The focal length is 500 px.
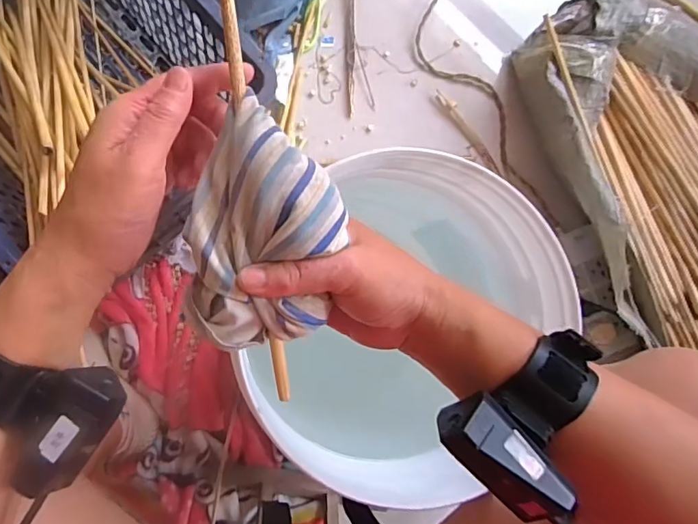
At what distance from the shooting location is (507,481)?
0.905ft

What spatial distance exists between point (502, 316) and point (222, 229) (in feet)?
0.53

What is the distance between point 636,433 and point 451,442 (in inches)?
3.73

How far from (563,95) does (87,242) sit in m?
0.75

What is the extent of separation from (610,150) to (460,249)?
392mm

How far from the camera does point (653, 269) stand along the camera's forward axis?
2.817ft

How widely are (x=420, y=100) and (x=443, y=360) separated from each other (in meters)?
0.63

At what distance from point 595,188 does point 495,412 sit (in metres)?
0.59

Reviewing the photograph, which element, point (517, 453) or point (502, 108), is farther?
point (502, 108)

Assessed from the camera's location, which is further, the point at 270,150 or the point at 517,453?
the point at 517,453

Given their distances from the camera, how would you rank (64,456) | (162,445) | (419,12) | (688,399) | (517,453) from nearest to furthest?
(64,456) < (517,453) < (688,399) < (162,445) < (419,12)

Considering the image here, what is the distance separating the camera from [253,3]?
74.5 cm

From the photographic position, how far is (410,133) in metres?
0.82

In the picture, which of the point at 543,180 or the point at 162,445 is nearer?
the point at 162,445

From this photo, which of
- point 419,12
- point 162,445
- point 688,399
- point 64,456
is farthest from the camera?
point 419,12

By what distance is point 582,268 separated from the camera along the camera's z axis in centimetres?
86.0

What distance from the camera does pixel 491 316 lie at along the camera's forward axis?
294 millimetres

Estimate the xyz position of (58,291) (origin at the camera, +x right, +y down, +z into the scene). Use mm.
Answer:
(-152, 15, 237)

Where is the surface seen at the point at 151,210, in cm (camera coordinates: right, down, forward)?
(-10.5, -2.8, 24.8)

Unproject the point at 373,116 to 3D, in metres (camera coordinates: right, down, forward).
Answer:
(0.034, -0.241, 0.828)

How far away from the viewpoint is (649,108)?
0.85 meters

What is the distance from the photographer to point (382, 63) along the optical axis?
2.752ft

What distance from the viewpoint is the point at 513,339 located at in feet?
0.97
